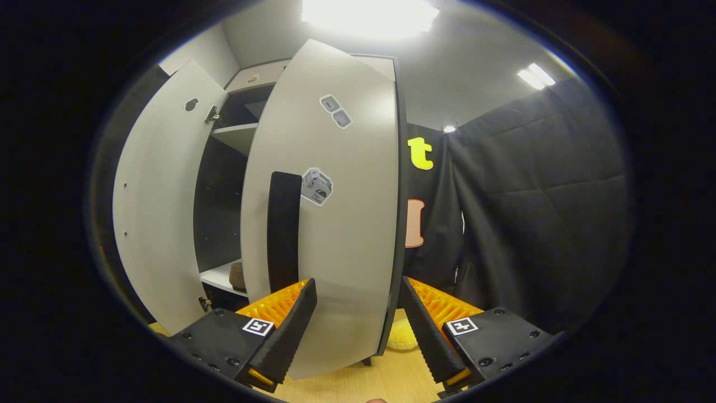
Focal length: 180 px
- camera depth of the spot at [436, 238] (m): 0.984
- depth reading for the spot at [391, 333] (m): 0.470
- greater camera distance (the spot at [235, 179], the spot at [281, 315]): spot at [235, 179]
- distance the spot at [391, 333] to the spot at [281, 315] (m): 0.607
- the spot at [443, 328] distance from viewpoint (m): 0.064
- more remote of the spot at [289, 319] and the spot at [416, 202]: spot at [416, 202]
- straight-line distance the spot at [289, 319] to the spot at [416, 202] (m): 1.003
